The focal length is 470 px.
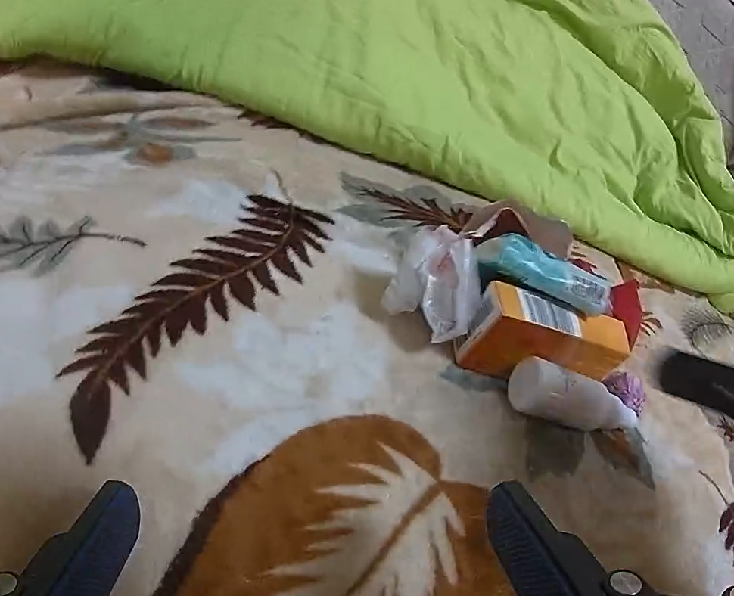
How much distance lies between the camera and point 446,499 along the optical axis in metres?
0.174

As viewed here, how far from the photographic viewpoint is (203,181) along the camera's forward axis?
275 millimetres

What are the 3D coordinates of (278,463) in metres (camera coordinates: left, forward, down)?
(0.031, 0.157, 0.059)

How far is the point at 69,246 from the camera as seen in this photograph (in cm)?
20.7

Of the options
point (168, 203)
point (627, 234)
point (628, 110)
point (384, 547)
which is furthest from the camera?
point (628, 110)

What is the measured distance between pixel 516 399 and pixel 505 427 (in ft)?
0.058

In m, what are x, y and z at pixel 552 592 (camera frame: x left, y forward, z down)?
(-0.039, 0.073, 0.056)

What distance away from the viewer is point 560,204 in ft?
1.547

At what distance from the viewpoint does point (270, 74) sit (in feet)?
1.383

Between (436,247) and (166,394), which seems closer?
(166,394)

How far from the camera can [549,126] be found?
0.516m

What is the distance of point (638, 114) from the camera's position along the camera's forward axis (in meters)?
0.573

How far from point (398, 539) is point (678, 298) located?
54.3 centimetres

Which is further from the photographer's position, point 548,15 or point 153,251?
point 548,15

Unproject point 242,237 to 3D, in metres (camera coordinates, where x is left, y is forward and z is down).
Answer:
(0.071, 0.262, -0.036)

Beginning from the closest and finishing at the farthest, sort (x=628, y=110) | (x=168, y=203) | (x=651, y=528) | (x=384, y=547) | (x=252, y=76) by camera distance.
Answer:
(x=384, y=547) → (x=651, y=528) → (x=168, y=203) → (x=252, y=76) → (x=628, y=110)

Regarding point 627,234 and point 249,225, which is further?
point 627,234

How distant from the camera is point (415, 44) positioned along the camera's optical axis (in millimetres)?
474

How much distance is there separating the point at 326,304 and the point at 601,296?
15.3 cm

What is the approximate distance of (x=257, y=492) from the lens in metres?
0.144

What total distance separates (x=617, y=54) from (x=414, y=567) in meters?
0.757

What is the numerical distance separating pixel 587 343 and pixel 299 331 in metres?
0.157

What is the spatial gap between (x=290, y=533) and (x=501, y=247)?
167mm
